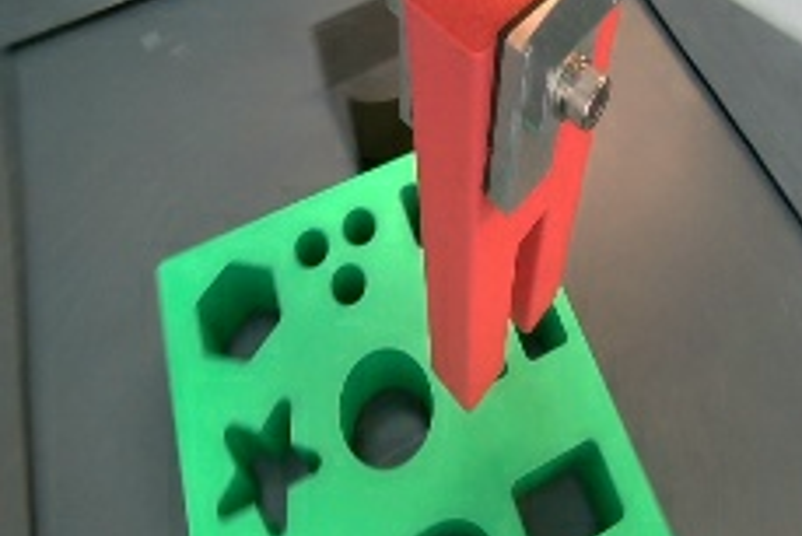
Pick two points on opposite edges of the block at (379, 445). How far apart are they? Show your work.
Physical span ≈ 22.9 cm
Endpoints: (189, 528), (591, 354)
Span in pixels = sqrt((591 - 189)^2 + (528 - 354)^2) = 438 px
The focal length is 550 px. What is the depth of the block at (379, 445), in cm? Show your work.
Distance = focal length * physical span / span in pixels = 550 * 22.9 / 438 = 28.8 cm
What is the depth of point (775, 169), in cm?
42.0
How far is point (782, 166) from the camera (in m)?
0.416
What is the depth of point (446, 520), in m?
0.285
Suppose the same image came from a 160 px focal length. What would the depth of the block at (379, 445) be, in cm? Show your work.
Distance = focal length * physical span / span in pixels = 160 * 22.9 / 438 = 8.4 cm
